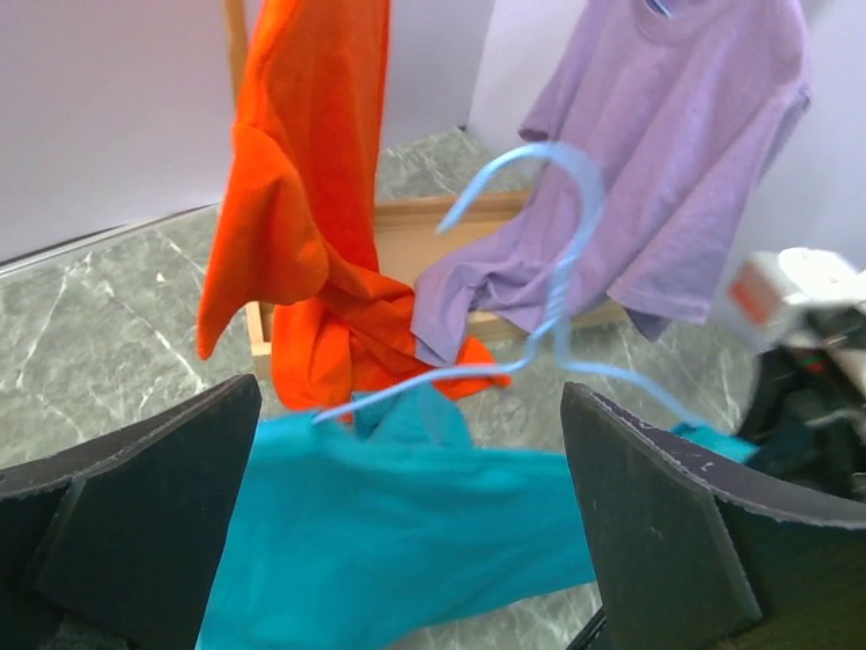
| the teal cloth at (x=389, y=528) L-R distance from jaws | left by 0.7 inches |
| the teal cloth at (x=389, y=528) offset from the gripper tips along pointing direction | 1.0 inches |
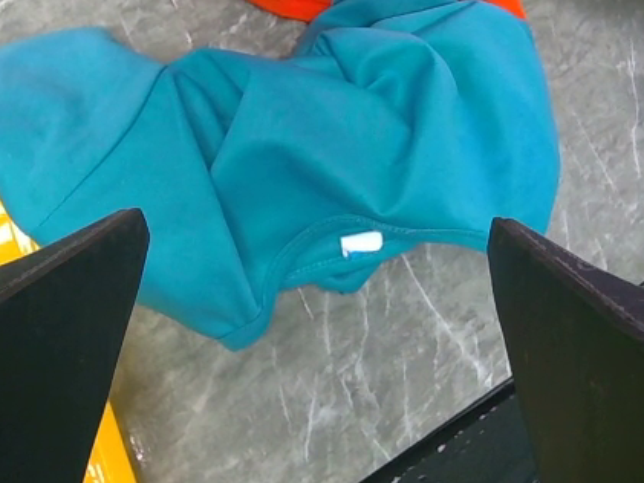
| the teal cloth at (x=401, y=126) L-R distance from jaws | right by 1.6 inches |
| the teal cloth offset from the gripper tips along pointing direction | 6.2 inches |
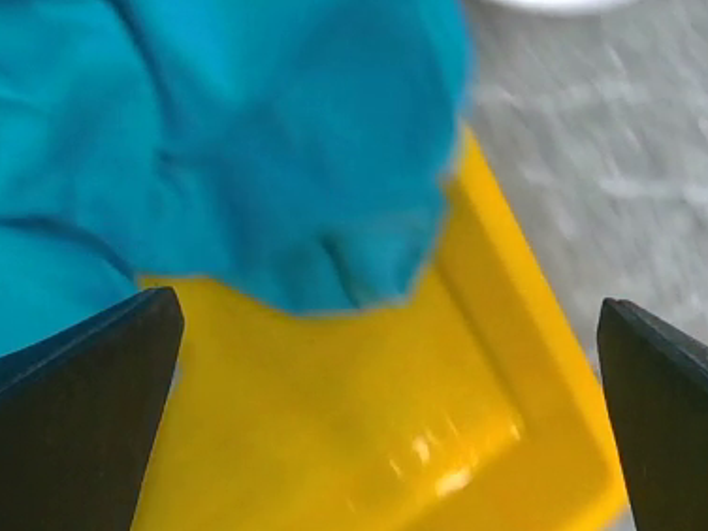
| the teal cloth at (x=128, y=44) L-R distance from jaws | left by 3.1 inches |
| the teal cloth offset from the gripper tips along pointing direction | 3.7 inches |
